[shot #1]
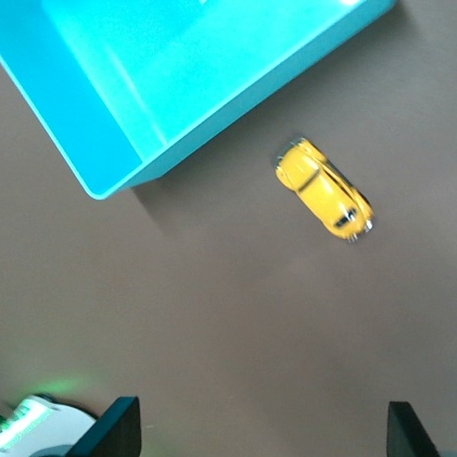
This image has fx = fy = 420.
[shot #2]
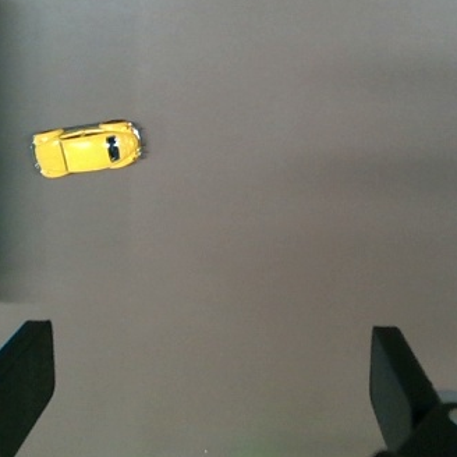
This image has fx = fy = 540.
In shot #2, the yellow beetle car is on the left.
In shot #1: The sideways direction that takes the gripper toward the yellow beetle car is right.
